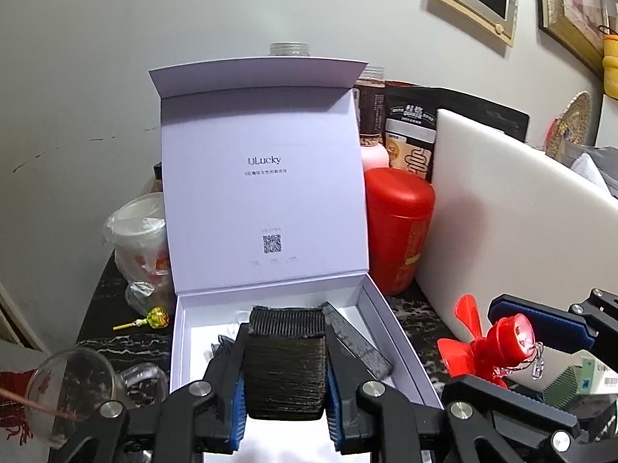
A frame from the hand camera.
Q1. To slide the black ribbed block at pixel (285, 363) horizontally in the image until it touches the red canister at pixel (397, 229), which way does the black ribbed block at pixel (285, 363) move, left or right?
A1. right

Q2. Which side of centre, right or left, is the only one the fan at pixel (495, 339) is present in?
A2. right

Q3. With only the camera's flash as light, would the lollipop at pixel (151, 317) receive less flash light than the fan at pixel (495, 339)?
A3. yes

Q4. If the lollipop at pixel (151, 317) were nudged slightly to the left from the camera's view, would the lollipop at pixel (151, 317) and the black ribbed block at pixel (285, 363) end up further apart or closer together?
A4. further apart

